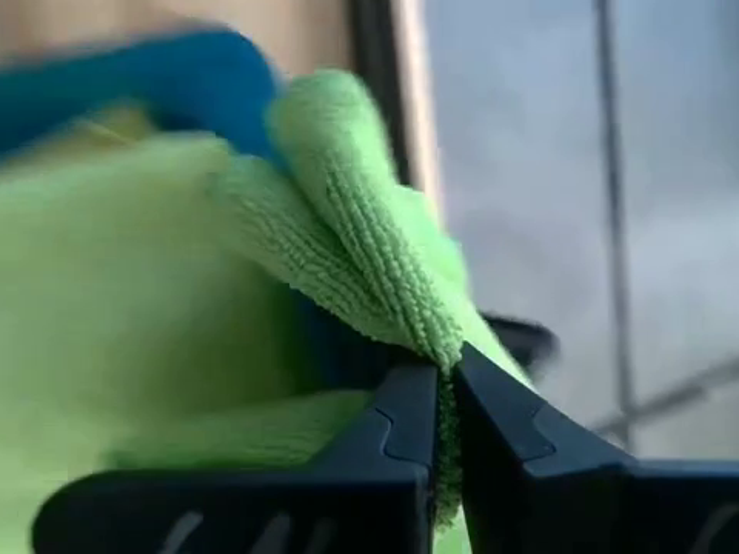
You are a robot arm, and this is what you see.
> how far between the surface at (584, 188) and the surface at (474, 500)
1819 millimetres
> I'm wondering how far the surface at (504, 139) is from the green towel at (411, 316).
1574 millimetres
> Find the depth of the green towel at (411, 316).
94 millimetres
> Range to the surface at (91, 33)?
195 millimetres
> Compare the depth of the surface at (565, 431) and the surface at (624, 391). Which is farther?
The surface at (624, 391)
